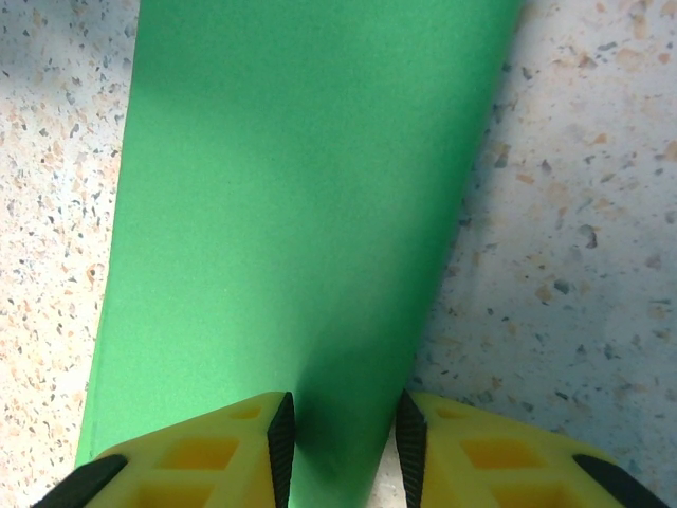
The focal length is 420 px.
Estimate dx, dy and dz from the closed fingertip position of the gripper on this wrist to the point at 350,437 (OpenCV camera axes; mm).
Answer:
(1, 8, 4)

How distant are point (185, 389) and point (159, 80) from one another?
3.30 inches

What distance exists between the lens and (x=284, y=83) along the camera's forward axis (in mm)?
94

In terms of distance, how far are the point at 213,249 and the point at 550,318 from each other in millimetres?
80

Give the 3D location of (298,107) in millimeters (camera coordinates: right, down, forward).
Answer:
(-9, -34, 93)

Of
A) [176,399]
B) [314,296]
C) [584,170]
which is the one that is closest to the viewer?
[584,170]

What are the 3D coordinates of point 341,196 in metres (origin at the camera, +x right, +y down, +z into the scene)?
(0.000, -0.014, 0.092)

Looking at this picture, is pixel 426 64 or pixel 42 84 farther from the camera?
pixel 42 84

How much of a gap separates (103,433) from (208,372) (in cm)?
5.2

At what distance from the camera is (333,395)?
0.10m

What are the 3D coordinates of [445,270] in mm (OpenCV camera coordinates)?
(22, 3, 87)

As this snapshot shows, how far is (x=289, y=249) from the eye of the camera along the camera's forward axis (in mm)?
98

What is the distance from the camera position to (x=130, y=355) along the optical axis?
0.12 meters

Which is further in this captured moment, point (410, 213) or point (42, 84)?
point (42, 84)

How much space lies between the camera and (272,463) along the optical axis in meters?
0.07

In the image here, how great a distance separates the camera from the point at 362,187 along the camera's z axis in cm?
8.9

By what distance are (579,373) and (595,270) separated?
0.02 meters

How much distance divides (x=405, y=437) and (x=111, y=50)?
12.5 cm

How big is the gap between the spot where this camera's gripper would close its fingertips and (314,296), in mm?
27

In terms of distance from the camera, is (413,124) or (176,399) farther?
(176,399)

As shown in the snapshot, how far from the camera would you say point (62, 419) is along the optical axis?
138mm

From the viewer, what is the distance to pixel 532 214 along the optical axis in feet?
0.26

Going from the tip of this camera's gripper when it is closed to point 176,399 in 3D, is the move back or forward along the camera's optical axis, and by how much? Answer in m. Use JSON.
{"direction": "forward", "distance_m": 0.024}

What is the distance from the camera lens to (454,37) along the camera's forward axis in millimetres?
79

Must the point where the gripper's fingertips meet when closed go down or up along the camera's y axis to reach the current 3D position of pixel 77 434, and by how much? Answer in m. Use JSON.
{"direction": "down", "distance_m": 0.024}

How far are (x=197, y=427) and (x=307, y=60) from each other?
7.8 centimetres

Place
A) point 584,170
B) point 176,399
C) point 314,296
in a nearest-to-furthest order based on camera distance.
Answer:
point 584,170 < point 314,296 < point 176,399
